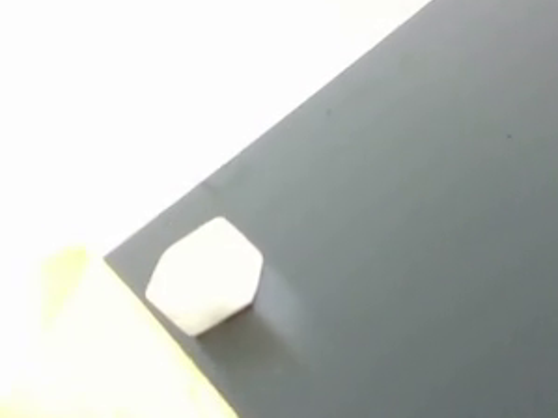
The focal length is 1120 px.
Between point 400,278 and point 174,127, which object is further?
point 174,127

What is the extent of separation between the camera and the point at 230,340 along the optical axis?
16.42 inches

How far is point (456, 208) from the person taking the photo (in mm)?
375

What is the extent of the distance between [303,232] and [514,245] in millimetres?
119

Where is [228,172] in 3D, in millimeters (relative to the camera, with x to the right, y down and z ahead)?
(-24, -17, 543)

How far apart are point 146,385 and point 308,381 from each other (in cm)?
5.6

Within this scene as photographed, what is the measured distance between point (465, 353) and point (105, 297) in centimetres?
10.6

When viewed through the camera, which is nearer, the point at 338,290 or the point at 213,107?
the point at 338,290

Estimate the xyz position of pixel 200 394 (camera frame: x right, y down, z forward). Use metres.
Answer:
(-0.025, 0.058, 0.351)

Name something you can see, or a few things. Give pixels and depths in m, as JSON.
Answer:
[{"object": "yellow cup", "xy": [81, 402], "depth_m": 0.320}]

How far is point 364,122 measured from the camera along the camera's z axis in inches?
18.74

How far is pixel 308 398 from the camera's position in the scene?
353 mm

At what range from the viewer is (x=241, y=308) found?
42.8 cm

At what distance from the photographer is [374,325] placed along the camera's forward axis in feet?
1.172

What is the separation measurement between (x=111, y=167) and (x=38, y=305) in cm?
22.5

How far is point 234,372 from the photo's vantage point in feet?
1.301

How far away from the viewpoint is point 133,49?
1.865 feet
